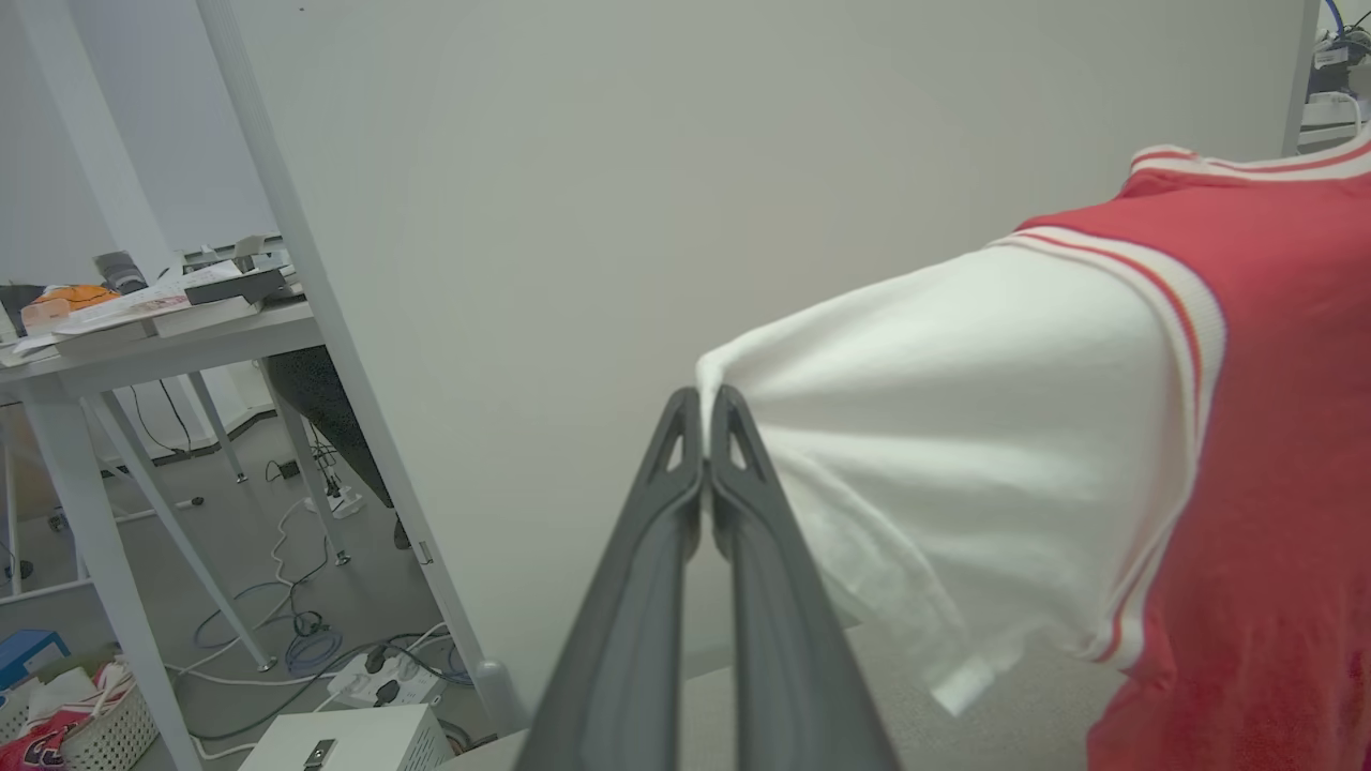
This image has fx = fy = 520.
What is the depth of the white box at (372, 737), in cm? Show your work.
True span ≈ 27.2 cm
Endpoints: (261, 737), (446, 737)
Span in the image = 446 - 261 = 185 px
Distance = focal length * true span / span in the image = 520 * 27.2 / 185 = 76.5 cm
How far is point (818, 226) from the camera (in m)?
0.57
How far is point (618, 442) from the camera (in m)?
0.62
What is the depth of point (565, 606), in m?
0.69
